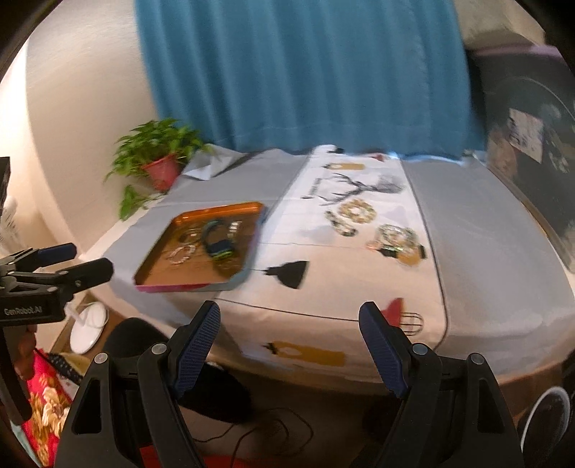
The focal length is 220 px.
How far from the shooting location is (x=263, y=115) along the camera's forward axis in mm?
754

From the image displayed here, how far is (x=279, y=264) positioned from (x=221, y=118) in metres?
0.717

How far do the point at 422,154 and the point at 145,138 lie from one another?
3.193 ft

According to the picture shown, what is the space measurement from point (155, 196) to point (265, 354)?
2.534 ft

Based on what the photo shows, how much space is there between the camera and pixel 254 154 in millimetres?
874

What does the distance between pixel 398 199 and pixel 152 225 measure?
25.72 inches

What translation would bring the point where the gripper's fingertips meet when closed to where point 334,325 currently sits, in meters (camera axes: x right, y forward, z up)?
(0.054, 0.121, -0.062)

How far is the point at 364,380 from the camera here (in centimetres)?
31.2

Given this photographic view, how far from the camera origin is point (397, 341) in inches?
2.95

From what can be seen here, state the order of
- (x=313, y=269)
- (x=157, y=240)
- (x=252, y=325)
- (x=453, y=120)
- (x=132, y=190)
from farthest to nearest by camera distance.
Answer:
1. (x=132, y=190)
2. (x=453, y=120)
3. (x=157, y=240)
4. (x=313, y=269)
5. (x=252, y=325)

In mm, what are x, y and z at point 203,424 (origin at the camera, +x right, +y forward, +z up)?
(-294, 532, -626)

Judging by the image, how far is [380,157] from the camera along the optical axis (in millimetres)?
662

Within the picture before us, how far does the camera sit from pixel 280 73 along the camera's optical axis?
1.921 feet

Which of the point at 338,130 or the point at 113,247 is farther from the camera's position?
the point at 338,130

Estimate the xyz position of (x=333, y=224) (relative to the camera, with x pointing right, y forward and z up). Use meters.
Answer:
(0.084, 0.405, 0.036)

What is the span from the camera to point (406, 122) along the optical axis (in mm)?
539

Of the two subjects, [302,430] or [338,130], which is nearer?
[302,430]

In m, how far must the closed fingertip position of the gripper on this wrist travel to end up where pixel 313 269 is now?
0.199

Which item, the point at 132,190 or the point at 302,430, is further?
the point at 132,190

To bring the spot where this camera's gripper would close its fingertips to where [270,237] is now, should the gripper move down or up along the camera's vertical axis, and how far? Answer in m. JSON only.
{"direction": "up", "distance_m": 0.048}

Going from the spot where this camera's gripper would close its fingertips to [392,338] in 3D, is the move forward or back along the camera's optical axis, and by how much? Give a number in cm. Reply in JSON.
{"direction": "back", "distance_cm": 5.2}

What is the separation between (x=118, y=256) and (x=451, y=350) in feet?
2.404

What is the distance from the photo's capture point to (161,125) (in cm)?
65.7

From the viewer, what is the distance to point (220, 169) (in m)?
0.773

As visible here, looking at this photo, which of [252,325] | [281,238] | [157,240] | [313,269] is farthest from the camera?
[157,240]

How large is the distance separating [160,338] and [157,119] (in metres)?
0.963

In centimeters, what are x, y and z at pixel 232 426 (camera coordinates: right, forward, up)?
(-18.5, 52.7, -60.3)
